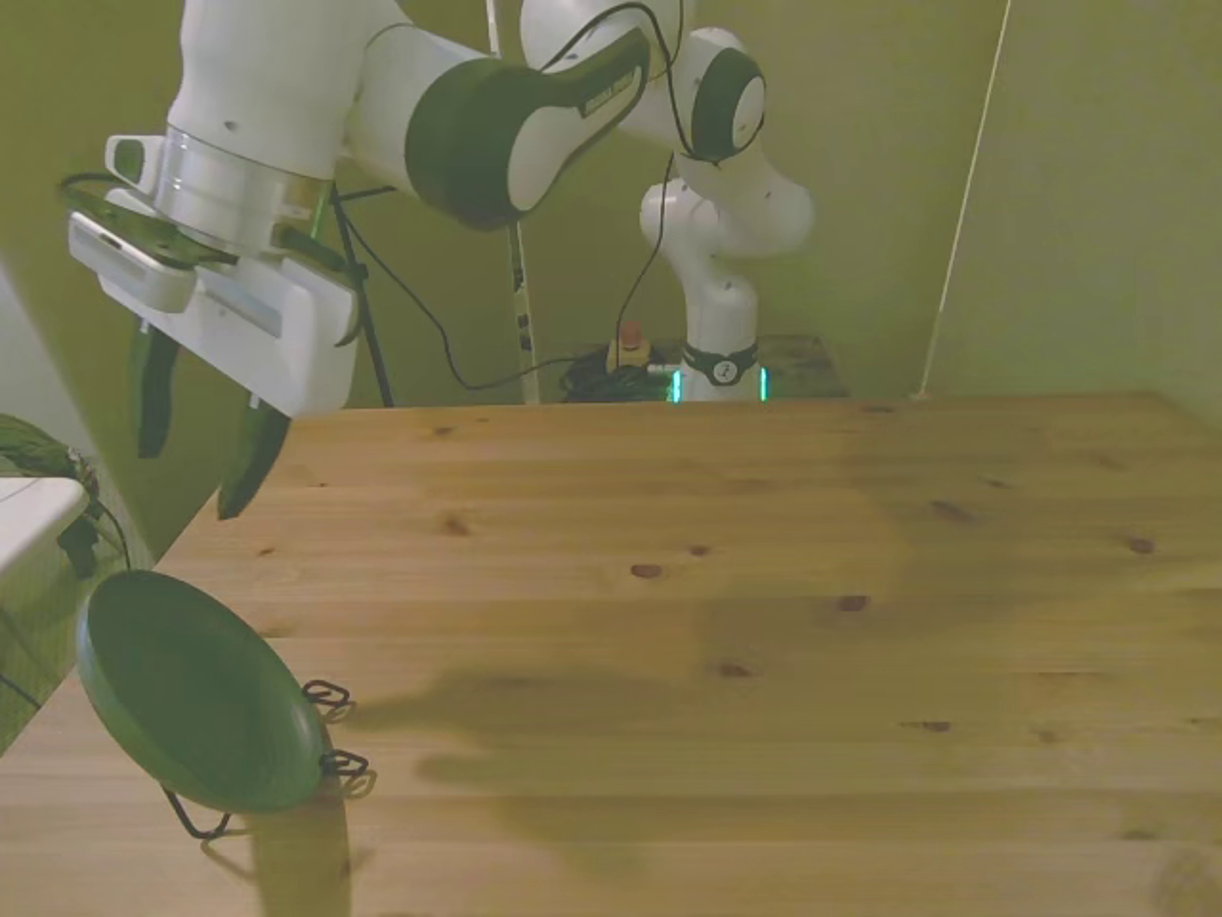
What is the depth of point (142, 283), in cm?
45.5
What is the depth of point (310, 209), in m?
0.42
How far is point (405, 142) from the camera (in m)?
0.43
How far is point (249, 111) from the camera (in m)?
0.38
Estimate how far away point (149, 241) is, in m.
0.45
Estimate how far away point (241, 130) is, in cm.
37.9
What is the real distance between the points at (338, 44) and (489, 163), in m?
0.09
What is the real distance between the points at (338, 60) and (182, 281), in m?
0.16
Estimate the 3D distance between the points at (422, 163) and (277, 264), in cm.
10.0
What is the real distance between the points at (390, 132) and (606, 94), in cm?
16.0
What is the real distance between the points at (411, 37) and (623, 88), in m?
0.17
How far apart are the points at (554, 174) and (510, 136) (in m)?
0.05
